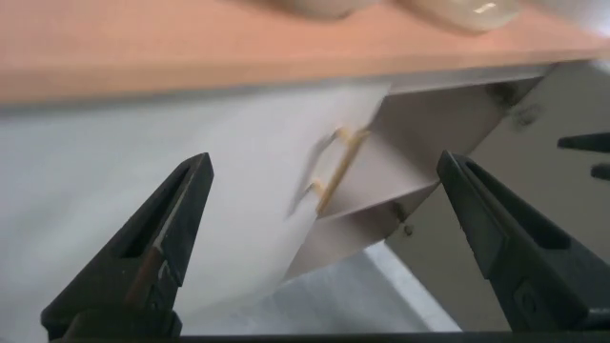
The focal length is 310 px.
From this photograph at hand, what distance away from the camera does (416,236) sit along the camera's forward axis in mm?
801

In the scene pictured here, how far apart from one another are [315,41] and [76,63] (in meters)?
0.140

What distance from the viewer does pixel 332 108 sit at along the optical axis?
0.875 ft

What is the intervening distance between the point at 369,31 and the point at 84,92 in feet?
0.679

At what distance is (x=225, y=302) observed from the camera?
24.16 inches

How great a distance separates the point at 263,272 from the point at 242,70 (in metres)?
0.461

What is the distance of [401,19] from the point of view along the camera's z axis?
0.299m

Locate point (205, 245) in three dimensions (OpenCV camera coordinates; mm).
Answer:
(-116, 82, 363)

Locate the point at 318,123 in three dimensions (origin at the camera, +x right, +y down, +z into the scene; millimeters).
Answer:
(13, -46, 274)

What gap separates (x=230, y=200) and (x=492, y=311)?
70.5 centimetres

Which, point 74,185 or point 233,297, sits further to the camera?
point 233,297

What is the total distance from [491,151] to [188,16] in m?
0.595

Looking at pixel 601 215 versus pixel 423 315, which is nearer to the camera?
pixel 601 215

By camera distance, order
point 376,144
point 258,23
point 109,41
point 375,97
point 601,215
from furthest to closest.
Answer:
1. point 376,144
2. point 601,215
3. point 375,97
4. point 258,23
5. point 109,41

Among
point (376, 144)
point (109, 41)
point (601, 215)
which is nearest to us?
point (109, 41)

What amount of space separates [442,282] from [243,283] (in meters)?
0.514

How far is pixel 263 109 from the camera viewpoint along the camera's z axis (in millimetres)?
221

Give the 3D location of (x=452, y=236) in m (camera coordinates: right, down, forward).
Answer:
(0.344, 0.143, 0.717)

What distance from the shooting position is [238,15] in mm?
205

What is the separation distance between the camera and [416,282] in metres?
0.988

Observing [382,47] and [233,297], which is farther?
[233,297]

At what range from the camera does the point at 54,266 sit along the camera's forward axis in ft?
0.813

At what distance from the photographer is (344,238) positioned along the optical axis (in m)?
0.871
